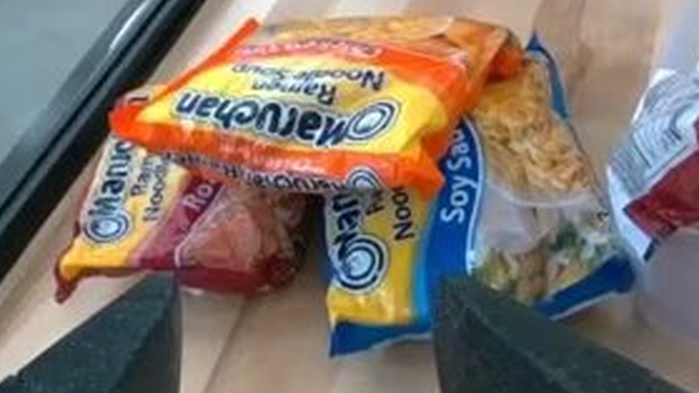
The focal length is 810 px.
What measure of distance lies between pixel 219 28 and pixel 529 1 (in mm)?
185

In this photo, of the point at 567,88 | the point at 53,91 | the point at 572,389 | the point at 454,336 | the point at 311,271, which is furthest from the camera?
the point at 53,91

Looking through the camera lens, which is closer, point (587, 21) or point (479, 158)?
point (479, 158)

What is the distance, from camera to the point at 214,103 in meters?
0.327

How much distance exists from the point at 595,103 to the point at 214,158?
0.179 m

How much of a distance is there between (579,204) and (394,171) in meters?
0.068

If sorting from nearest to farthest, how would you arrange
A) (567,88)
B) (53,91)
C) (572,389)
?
(572,389), (567,88), (53,91)

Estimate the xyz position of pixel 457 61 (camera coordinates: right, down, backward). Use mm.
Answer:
(40, -52, -318)

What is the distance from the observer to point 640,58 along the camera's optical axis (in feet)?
1.313

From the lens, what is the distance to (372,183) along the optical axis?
11.36 inches

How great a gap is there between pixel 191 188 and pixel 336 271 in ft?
0.266

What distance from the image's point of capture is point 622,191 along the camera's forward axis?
262mm

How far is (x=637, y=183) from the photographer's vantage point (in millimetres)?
254

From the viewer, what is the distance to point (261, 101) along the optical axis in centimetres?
31.8

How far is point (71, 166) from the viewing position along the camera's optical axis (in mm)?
428

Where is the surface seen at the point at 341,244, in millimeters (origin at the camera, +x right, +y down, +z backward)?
(-4, 18, -322)

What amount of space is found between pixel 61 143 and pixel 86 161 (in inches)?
0.67

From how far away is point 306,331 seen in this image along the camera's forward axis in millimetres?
332

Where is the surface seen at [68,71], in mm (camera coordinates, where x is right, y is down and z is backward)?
(-775, -346, -2148)

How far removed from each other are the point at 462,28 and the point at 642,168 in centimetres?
11.9

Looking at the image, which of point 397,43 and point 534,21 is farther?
point 534,21

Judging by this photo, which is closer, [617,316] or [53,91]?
[617,316]

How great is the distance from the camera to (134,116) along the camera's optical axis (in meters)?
0.333
